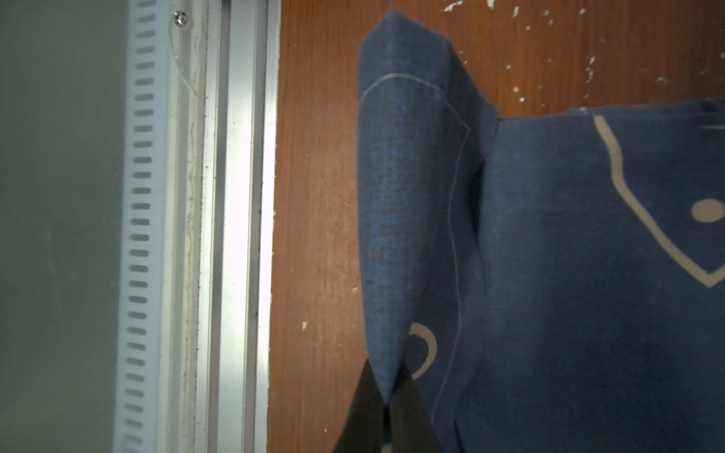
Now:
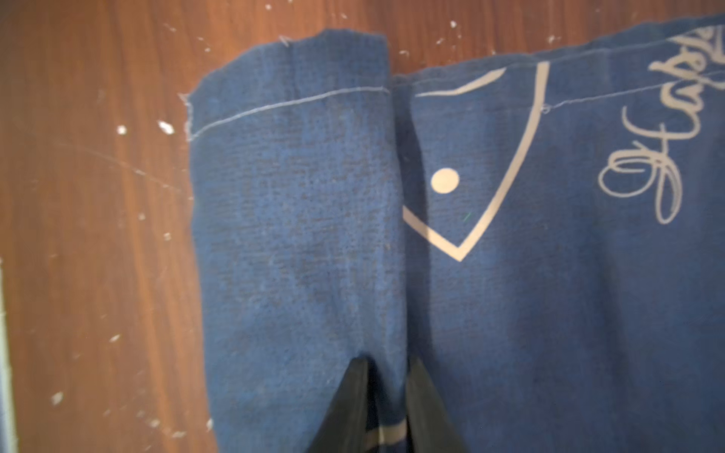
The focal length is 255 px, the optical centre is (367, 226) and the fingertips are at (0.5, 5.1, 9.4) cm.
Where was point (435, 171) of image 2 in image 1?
[698, 200]
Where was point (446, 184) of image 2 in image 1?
[708, 214]
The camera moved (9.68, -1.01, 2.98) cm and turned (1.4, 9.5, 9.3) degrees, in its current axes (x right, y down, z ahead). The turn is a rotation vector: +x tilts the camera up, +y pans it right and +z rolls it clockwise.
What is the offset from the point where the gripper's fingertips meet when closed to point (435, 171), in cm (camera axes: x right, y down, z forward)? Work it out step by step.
Match in image 1: (698, 200)
Lens distortion: small
Corrected for the turn = (698, 200) rotated by (-1.4, -9.5, -9.3) degrees = (597, 169)
Shift in x = 597 - 435 = 162 px
Pixels from centre = 597 - 367 = 230 px
Depth = (focal length · move right - pixels from centre · move ahead) / shift = (255 · 9.68 - 230 · 2.98) / 162 = (2468.4 - 685.4) / 162 = 1783 / 162 = 11.0 cm
Right of the camera ≈ 2.9 cm
Down from the camera ≈ -2.2 cm
Offset = (right, down, depth) - fingertips = (2.9, -2.2, 11.0) - (0.5, 5.1, 9.4) = (2.4, -7.3, 1.6) cm
Between the fingers? no
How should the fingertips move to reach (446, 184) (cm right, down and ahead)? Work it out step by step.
Match in image 1: (708, 214)
Lens distortion: small
Corrected for the turn = (708, 214) rotated by (-1.4, -9.5, -9.3) degrees = (606, 179)
Shift in x = 606 - 446 = 160 px
Pixels from centre = 606 - 367 = 239 px
Depth = (focal length · move right - pixels from centre · move ahead) / shift = (255 · 9.68 - 239 · 2.98) / 160 = (2468.4 - 712.22) / 160 = 1756.18 / 160 = 11.0 cm
Right of the camera = (x - centre x) · depth / focal length = (446 - 367) · 11.0 / 255 = 3.4 cm
Down from the camera = (y - centre y) · depth / focal length = (184 - 226) · 11.0 / 255 = -1.8 cm
Offset = (right, down, depth) - fingertips = (3.4, -1.8, 11.0) - (0.5, 5.1, 9.4) = (2.9, -6.9, 1.6) cm
Between the fingers? no
